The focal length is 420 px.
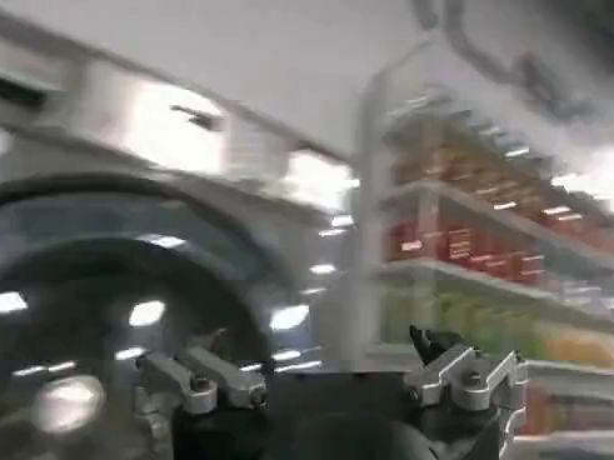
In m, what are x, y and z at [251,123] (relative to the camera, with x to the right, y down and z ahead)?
(-0.080, -0.155, 0.605)

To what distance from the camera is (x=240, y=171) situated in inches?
22.78

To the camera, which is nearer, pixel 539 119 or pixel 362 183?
pixel 362 183

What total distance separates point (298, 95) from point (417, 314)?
3.552ft

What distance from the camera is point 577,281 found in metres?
2.664

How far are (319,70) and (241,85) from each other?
438 millimetres

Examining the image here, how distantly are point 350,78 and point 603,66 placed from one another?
124.29 inches

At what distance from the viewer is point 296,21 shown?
195.0 cm

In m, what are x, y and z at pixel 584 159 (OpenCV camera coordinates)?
(2.221, -0.564, 3.313)

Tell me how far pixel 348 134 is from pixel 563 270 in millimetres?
1615

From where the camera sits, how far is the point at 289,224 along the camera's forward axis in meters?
0.621

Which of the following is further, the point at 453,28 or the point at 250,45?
the point at 453,28

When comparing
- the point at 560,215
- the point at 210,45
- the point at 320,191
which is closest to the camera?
the point at 320,191

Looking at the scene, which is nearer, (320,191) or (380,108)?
(320,191)

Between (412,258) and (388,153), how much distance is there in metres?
0.551

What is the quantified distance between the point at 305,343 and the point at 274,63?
5.013ft

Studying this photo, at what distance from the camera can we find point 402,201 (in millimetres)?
1784

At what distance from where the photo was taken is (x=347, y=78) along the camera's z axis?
2.057 meters

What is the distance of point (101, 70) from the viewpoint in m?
0.490

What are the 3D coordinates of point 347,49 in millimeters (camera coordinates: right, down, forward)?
(200, -905, 2092)

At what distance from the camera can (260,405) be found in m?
0.122

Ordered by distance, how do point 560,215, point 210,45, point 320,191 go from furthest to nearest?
point 560,215 > point 210,45 > point 320,191

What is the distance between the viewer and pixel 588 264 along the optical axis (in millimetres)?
2440
